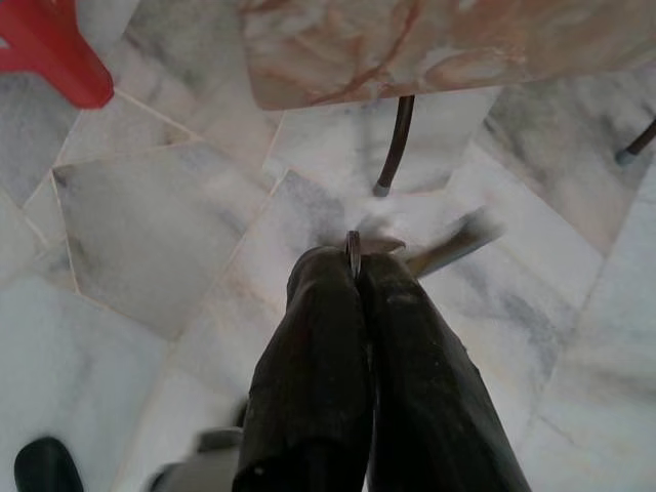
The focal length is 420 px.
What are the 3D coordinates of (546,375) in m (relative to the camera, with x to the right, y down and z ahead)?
(0.370, 0.224, 0.683)

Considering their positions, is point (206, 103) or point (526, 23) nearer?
point (526, 23)

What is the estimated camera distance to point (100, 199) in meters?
0.667

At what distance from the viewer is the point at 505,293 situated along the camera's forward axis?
70.0cm

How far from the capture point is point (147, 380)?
2.046 ft

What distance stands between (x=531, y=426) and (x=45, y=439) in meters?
0.745

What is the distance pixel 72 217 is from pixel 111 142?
13.8 cm

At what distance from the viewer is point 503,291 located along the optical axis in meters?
0.700

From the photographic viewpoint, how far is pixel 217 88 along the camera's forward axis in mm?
717

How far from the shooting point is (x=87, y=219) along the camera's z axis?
2.163 ft

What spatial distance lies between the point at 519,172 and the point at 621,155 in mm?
212

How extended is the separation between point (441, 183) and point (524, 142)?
185 millimetres

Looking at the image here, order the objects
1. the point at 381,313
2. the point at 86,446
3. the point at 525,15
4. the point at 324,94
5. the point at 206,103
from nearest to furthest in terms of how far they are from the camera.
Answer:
the point at 381,313
the point at 525,15
the point at 324,94
the point at 86,446
the point at 206,103

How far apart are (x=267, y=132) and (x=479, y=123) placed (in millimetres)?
385

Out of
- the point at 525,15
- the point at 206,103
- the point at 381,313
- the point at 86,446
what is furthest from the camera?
the point at 206,103

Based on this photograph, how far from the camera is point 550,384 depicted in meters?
0.681

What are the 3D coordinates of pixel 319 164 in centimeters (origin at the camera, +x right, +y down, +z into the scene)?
(-1.0, -13.1, 70.7)

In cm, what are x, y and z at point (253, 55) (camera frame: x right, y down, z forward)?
(-6.4, -16.6, 36.9)

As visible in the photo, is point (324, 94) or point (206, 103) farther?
point (206, 103)

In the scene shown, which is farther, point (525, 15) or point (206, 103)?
point (206, 103)

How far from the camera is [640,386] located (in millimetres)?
694

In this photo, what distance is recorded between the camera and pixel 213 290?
65.5 centimetres

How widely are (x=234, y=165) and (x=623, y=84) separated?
774 millimetres
